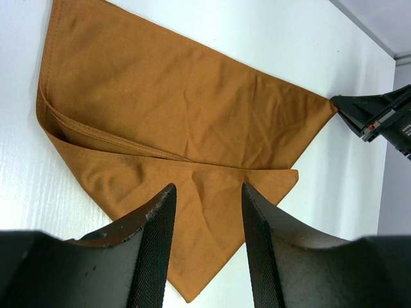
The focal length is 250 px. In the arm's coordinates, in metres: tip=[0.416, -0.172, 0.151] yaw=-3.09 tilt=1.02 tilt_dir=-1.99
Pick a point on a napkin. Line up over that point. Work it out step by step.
Napkin: at (180, 109)
Going straight down, the gripper lands at: (130, 171)
Error right in the picture ≈ 0.059 m
Error up in the picture ≈ 0.069 m
Picture right, in the arm's axes = (cos(yaw), sin(yaw)) = (cos(-3.09), sin(-3.09)) = (-0.999, -0.052)
Picture up, in the arm's axes = (-sin(yaw), cos(yaw)) = (0.052, -0.999)
Move = error right × picture right + error up × picture up = 0.059 × (-0.999, -0.052) + 0.069 × (0.052, -0.999) = (-0.055, -0.072) m
Target = tip + move = (0.416, -0.172) + (-0.055, -0.072) = (0.361, -0.244) m
Length of the move = √((-0.055)² + (-0.072)²) = 0.091 m
Lined up to begin with (within 0.02 m)? 0.091 ≥ 0.02, so no
